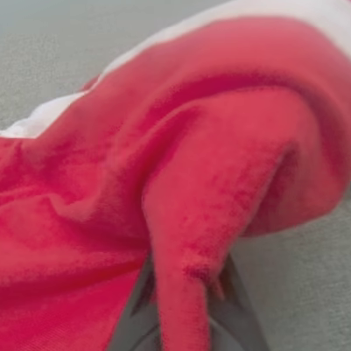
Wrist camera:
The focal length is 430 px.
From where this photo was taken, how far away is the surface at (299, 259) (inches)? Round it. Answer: 7 in
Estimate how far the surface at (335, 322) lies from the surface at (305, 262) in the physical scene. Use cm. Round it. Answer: 3 cm
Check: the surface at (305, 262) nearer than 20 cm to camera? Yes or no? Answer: yes
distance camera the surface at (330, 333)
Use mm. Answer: 148 mm
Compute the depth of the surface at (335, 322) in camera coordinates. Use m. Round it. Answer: 0.15 m
